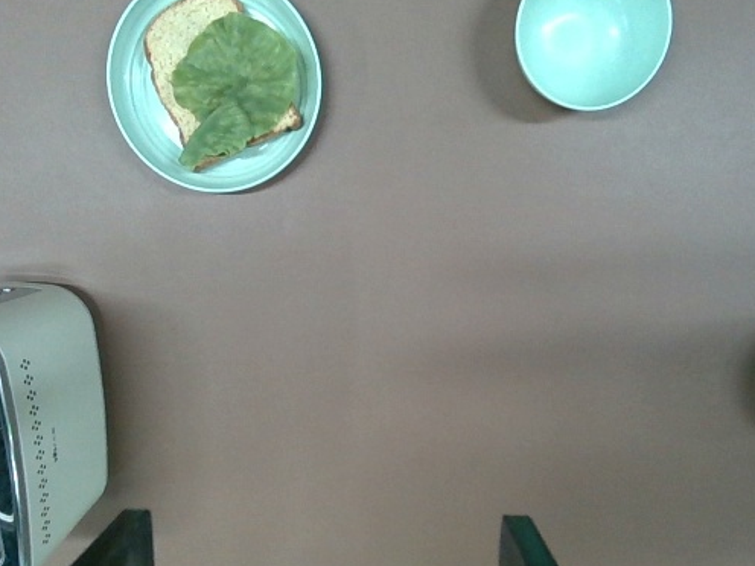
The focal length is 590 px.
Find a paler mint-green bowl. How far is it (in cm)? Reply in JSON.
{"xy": [594, 22], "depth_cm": 54.0}
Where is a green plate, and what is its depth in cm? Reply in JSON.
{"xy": [148, 128], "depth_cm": 55.9}
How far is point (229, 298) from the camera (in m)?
0.609
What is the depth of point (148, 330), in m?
0.617
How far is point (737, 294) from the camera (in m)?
0.608
